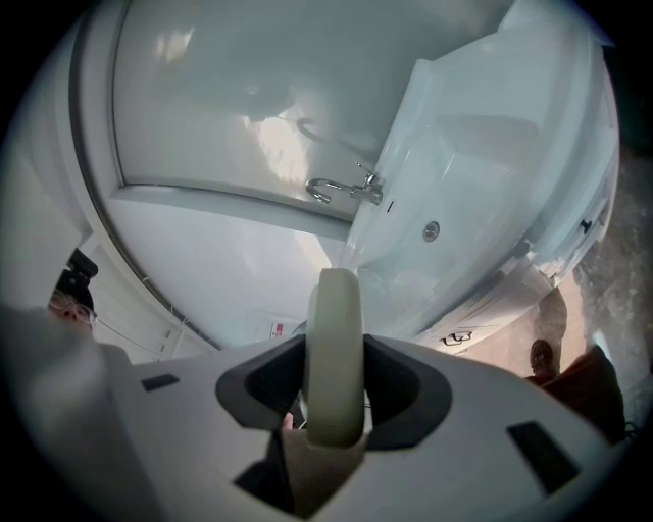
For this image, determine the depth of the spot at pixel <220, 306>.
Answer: Approximately 1.362 m
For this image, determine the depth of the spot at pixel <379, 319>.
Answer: Approximately 0.479 m
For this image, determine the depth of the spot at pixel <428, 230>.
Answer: Approximately 0.452 m
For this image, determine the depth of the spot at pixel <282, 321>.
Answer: Approximately 1.399 m
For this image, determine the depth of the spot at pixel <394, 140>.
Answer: Approximately 0.423 m
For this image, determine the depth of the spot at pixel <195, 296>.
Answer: Approximately 1.261 m
